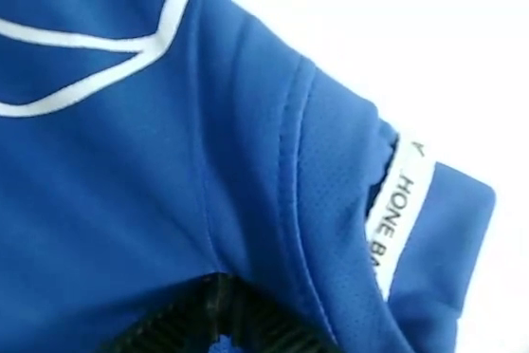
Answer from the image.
Prompt: how long the white label near [399, 213] in real life
Response: 1.4 in

Prompt: Depth estimate for the white label near [399, 213], please.
Response: 4.4 in

